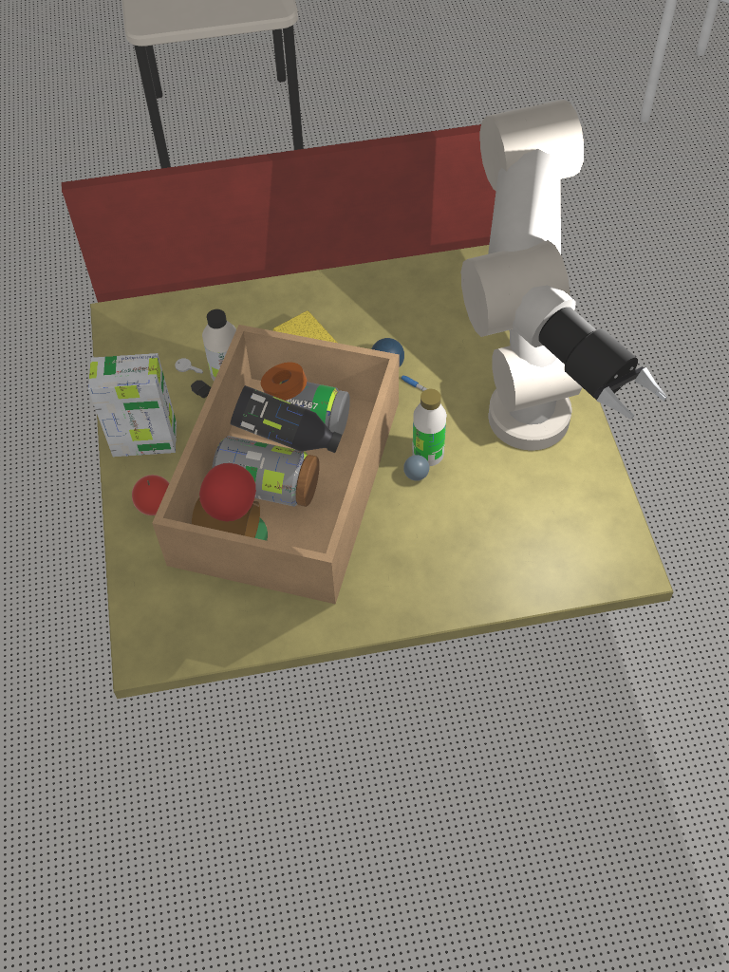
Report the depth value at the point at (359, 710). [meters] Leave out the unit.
2.22

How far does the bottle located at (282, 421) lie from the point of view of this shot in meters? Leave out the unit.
1.60

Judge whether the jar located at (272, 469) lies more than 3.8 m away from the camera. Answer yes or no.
No.

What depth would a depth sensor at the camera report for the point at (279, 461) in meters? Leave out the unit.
1.62

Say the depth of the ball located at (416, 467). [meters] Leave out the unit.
1.67

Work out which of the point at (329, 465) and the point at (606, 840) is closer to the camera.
point at (329, 465)

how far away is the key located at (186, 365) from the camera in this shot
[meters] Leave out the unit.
1.83

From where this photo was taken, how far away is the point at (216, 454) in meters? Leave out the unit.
1.63

